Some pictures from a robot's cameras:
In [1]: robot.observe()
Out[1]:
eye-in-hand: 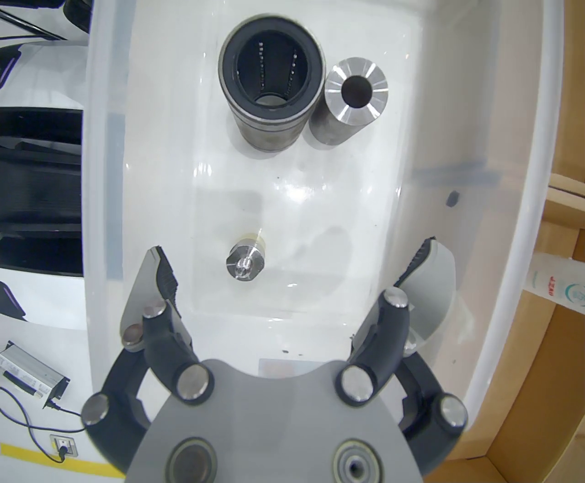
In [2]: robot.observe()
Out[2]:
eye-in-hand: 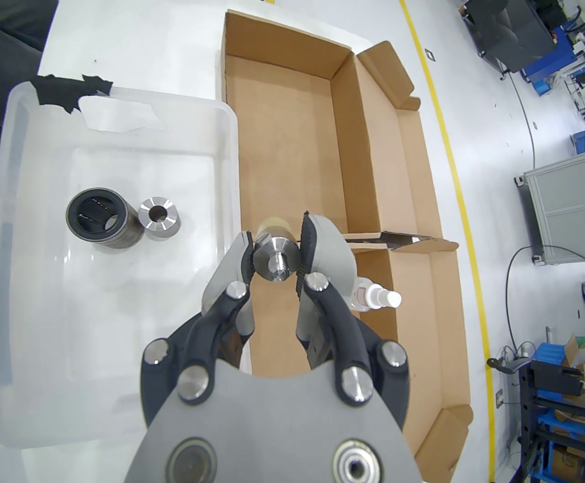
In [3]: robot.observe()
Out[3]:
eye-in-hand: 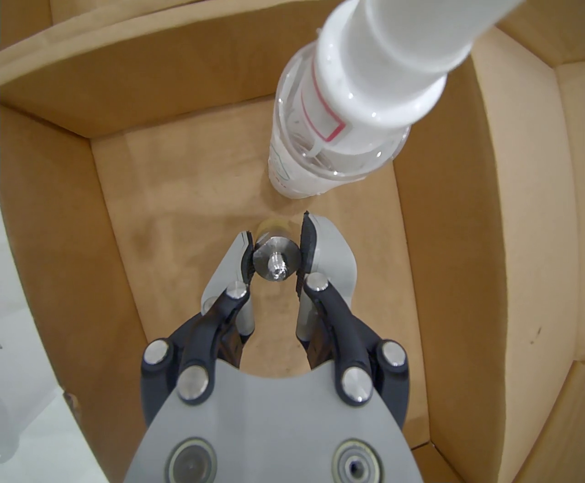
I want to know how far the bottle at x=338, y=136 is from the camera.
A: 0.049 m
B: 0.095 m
A
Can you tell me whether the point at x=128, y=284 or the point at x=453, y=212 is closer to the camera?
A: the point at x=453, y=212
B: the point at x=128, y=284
A
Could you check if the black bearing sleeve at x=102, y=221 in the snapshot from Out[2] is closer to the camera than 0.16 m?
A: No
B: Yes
A
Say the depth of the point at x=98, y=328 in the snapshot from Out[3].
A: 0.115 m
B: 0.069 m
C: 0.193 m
A
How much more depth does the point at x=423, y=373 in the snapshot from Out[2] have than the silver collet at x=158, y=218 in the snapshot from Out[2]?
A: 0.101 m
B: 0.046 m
A
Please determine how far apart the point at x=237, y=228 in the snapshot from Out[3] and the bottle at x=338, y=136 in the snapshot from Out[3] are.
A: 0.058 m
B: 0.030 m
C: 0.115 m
C
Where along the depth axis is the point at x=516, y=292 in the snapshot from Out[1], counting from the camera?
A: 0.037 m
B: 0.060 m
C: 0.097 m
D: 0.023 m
C
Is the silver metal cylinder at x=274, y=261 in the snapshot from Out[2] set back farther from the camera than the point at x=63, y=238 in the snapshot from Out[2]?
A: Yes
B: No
B
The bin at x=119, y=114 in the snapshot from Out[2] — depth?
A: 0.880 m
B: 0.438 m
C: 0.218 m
C
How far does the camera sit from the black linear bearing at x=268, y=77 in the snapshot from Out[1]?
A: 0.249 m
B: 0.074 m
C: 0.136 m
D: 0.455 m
C
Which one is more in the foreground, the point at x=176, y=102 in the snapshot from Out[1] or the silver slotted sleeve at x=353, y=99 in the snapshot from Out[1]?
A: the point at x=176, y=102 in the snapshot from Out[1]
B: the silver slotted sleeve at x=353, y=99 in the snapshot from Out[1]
B
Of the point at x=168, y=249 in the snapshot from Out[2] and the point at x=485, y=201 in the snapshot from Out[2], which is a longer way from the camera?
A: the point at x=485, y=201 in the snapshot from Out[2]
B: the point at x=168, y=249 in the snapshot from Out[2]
A
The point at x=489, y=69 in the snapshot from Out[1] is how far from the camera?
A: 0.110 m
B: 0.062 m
A
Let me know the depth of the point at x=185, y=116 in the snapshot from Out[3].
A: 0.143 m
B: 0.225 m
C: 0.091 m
A
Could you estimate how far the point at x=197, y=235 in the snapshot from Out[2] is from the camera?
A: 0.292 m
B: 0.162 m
A
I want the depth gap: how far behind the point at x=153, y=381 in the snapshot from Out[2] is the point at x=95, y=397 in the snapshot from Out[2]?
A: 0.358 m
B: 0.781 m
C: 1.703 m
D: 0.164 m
D
